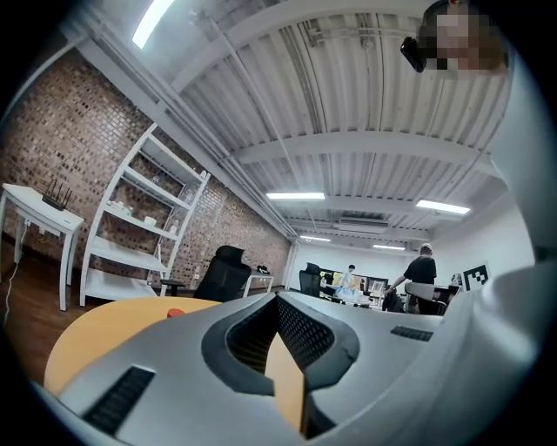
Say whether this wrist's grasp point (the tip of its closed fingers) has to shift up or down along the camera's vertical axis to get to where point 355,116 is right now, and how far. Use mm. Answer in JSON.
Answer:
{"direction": "up", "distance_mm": 1426}

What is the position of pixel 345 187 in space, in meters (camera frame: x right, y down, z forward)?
(1.498, -0.783, 2.685)

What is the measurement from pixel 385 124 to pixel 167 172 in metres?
3.164

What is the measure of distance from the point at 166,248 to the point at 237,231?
1.710m

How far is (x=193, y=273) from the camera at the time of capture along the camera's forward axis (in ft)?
7.330

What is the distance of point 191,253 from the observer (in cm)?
220.4

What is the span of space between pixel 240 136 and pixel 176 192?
148.7cm

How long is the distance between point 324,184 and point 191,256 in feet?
10.250

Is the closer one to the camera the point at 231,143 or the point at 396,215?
the point at 231,143

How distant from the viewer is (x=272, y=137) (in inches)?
78.78

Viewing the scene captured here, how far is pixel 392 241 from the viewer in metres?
4.259

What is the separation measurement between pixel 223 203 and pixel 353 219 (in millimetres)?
3524

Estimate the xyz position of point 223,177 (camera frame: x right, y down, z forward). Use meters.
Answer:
(-1.194, -0.999, 2.674)

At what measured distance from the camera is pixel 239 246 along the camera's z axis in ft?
11.161

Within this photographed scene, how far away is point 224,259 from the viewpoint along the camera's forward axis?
3.937 ft

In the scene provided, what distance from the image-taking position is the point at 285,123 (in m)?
1.686

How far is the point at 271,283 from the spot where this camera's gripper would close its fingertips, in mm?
3835

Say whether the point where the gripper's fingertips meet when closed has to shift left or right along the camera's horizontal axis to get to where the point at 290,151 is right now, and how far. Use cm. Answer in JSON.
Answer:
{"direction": "right", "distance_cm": 17.7}

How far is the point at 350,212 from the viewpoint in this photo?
3.637 meters

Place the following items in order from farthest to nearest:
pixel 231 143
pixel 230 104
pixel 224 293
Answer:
pixel 231 143 > pixel 230 104 > pixel 224 293

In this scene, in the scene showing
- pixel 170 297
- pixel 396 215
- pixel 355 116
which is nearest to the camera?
pixel 170 297

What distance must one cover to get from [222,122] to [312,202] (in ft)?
8.628

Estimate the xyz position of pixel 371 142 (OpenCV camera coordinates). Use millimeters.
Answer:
(1207, -1048, 1349)

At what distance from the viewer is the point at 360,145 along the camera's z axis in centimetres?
141.3

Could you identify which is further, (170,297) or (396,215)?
(396,215)

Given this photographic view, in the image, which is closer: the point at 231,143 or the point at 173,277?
the point at 173,277

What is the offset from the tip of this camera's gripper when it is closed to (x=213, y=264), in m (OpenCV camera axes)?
(-0.658, 0.364, 1.117)
